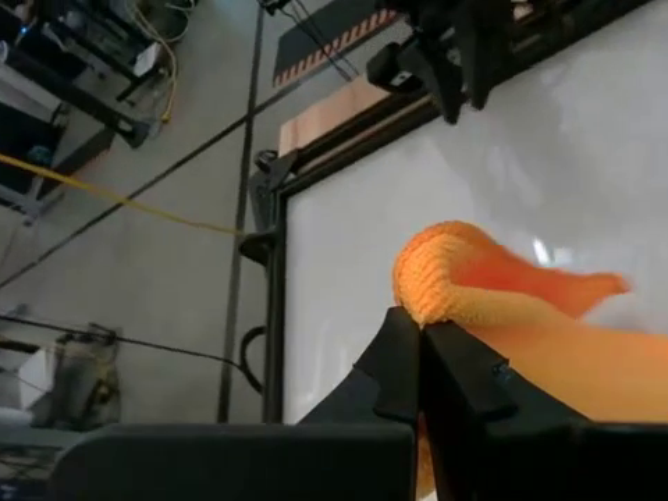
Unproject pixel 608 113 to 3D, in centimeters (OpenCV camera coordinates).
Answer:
(29.1, -14.6, 44.9)

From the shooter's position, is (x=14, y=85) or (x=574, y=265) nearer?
(x=574, y=265)

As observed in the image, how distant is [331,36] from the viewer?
2586 millimetres

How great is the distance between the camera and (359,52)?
2348 millimetres

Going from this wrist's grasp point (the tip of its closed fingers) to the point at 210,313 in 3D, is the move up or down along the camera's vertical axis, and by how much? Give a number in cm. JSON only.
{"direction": "down", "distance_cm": 29.9}

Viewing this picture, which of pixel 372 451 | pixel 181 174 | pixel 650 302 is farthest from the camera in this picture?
pixel 181 174

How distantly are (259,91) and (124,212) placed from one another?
145.7cm

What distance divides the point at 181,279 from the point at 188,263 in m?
0.095

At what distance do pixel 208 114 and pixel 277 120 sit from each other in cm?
87.4

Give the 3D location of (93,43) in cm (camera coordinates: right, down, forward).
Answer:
(-209.6, -181.8, 419.0)

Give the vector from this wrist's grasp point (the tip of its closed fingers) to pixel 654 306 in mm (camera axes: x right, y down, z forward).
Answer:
(250, 28, 245)

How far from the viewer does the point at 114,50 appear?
4.283 meters

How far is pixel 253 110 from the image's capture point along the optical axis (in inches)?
114.98

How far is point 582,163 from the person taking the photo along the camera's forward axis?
1.461ft

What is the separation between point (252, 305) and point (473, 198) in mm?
1749

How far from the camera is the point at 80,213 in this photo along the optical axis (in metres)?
4.191

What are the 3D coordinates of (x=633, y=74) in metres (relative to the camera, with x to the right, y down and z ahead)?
(0.318, -0.188, 0.446)

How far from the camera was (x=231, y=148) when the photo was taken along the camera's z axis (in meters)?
2.913

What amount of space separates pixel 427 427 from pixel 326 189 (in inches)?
24.48

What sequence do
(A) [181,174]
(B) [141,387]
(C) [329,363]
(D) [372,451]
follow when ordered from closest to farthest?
1. (D) [372,451]
2. (C) [329,363]
3. (B) [141,387]
4. (A) [181,174]

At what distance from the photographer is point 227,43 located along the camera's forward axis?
12.019 ft

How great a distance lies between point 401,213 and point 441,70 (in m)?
0.230

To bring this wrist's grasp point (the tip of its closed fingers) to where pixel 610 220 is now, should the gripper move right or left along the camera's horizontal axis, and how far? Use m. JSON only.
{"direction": "right", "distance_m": 0.242}

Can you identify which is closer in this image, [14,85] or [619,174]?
[619,174]

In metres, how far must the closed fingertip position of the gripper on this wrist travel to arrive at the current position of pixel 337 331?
0.464

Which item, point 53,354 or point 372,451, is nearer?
point 372,451

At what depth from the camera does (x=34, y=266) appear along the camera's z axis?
4.319 meters
